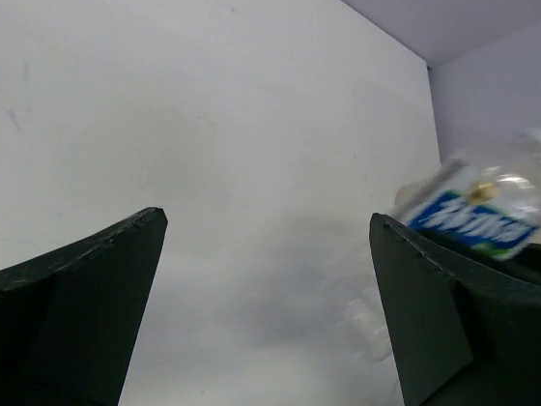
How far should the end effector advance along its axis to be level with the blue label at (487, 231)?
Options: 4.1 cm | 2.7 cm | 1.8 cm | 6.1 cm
4.1 cm
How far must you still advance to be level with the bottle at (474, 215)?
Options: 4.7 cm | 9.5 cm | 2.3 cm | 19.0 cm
4.7 cm
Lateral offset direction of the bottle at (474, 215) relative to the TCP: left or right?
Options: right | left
right
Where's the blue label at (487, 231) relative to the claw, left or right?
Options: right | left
right
